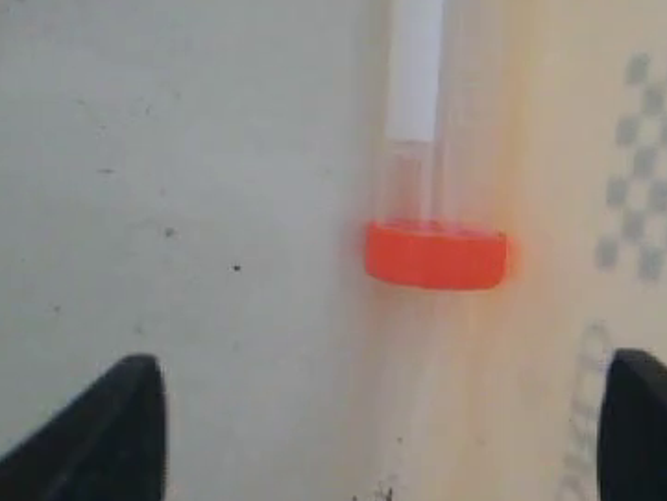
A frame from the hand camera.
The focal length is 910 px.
Looking at this photo, what's the depth of the capped tubes seen at 416,176 in mm?
Answer: Roughly 223 mm.
Work out how far the spot at 261,302 is from the camera's viewpoint. In mm, please.
Answer: Maybe 216 mm.
how far away is the spot at 200,318 from the camera in this shot
In mm, please.
Answer: About 213 mm.
